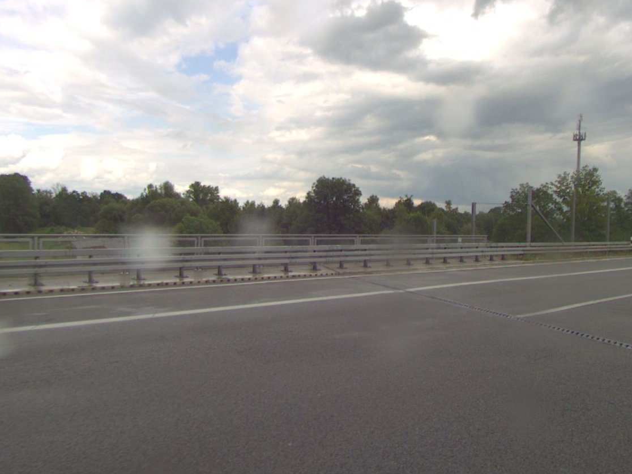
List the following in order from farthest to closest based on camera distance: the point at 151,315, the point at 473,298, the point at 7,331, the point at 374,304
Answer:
the point at 473,298 → the point at 374,304 → the point at 151,315 → the point at 7,331

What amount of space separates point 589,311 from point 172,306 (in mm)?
7622

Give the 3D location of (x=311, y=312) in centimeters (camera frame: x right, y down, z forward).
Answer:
(-9, 125, 966)

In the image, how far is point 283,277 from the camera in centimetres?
1662

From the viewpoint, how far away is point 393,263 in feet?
73.2

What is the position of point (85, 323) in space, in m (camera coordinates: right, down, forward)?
(-3.37, 1.21, 8.04)

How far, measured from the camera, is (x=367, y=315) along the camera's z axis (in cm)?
955

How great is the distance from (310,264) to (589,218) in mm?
66180

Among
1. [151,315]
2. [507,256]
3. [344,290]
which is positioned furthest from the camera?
[507,256]

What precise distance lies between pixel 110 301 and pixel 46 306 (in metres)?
1.17

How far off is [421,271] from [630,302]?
321 inches

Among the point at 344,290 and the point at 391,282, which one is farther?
the point at 391,282

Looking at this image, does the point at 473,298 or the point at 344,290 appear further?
the point at 344,290

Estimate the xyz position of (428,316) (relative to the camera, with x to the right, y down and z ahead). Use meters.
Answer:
(1.83, 1.26, 9.37)

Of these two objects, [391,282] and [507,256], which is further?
[507,256]

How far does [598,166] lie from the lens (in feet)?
269

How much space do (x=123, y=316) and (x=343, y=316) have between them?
3.58 meters

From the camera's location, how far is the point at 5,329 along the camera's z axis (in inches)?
296

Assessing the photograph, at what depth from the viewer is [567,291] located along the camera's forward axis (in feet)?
45.1

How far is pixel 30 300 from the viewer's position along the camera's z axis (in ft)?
35.2

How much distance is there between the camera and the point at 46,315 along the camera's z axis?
29.0ft

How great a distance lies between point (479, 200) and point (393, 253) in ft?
38.8

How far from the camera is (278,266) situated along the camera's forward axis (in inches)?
748
